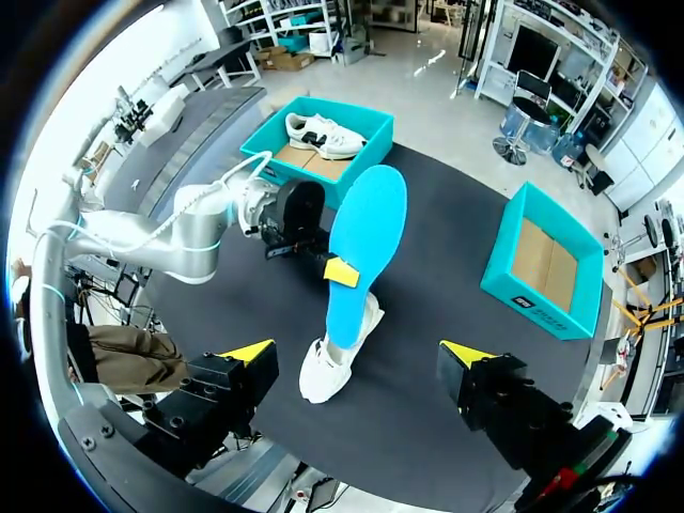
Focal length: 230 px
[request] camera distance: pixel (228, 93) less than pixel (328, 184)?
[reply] no
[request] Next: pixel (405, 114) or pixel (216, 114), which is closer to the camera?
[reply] pixel (216, 114)
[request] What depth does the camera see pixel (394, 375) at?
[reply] approx. 48.2 cm
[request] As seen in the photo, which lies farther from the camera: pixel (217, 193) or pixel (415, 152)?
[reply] pixel (415, 152)
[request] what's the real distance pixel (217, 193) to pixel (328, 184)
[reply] approx. 25.8 cm
